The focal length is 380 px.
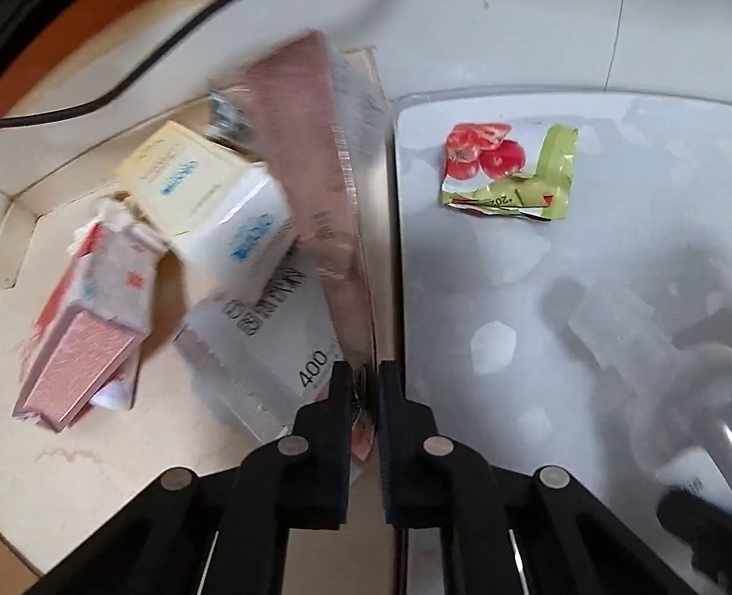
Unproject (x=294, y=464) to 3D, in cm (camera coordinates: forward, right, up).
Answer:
(7.4, -1.5, -3.6)

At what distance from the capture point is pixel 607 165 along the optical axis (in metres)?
0.16

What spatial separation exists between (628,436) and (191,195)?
211 mm

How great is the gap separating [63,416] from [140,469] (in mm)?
58

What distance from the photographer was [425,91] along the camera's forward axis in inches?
7.82

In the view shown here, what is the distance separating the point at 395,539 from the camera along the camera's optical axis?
126 mm

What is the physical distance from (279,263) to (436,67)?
14.0 cm

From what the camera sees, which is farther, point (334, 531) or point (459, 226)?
point (459, 226)

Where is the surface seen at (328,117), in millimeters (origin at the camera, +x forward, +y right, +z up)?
(107, -12, 56)

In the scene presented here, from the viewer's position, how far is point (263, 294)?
0.520ft

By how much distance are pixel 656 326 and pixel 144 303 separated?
0.732 feet

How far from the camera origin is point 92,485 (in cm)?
16.1

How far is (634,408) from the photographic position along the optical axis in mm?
121

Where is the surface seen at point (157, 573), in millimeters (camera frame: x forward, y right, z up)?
(42, -33, -46)

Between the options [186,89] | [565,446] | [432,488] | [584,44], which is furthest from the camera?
[186,89]

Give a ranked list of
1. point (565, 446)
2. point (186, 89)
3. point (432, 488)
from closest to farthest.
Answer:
point (432, 488)
point (565, 446)
point (186, 89)

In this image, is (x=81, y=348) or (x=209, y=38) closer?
(x=81, y=348)

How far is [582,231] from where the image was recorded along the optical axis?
6.01 inches

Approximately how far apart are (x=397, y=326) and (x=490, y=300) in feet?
0.14

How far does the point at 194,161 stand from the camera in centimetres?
15.5

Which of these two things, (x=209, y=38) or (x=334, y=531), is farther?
(x=209, y=38)

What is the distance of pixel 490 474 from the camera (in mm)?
70

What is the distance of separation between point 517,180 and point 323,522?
0.14 meters
